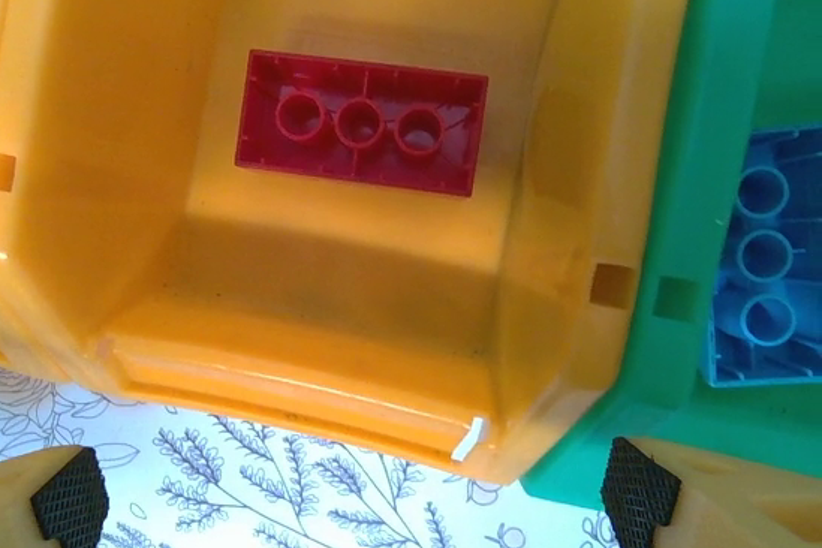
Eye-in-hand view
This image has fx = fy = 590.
How much do the fingers need to go left or right to get in line with the orange bin located at [313, 337]?
=> Best guess: 1 centimeter to the left.
how far do the fingers have to go forward to get to the orange bin located at [313, 337]
=> Approx. 6 centimeters.
